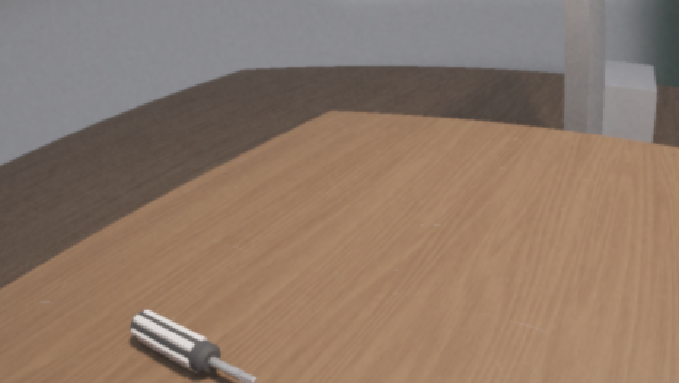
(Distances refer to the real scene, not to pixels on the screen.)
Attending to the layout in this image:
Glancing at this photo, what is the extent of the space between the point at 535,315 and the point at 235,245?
0.250 m

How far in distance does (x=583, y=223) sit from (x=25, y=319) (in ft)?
1.546

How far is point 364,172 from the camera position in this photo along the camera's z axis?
53.1 cm

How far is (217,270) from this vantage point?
377 millimetres

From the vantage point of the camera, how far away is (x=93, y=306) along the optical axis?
0.345 meters

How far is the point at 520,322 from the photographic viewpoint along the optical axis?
279mm

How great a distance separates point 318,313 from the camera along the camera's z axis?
31.2cm

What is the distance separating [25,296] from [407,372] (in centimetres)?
33.8

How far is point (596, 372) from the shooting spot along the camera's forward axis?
0.231m

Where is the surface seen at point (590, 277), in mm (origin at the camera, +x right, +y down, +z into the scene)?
(177, 57, 310)

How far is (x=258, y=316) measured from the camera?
0.316m

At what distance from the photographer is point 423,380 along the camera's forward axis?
247mm

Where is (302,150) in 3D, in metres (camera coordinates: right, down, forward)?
(-0.047, -0.052, 0.627)

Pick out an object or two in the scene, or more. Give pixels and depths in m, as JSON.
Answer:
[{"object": "screwdriver", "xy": [184, 347], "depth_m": 0.263}]
